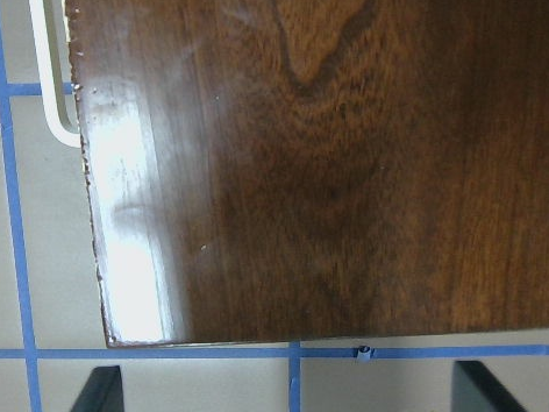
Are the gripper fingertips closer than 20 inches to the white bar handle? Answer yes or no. yes
